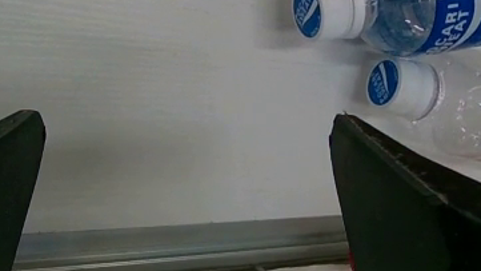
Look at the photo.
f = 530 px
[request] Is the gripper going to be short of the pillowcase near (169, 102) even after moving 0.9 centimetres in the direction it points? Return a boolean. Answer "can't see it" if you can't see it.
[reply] can't see it
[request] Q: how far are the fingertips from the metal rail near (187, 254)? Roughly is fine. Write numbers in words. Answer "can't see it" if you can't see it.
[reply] Seventeen centimetres
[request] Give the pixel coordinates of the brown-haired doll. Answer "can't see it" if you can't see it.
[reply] can't see it
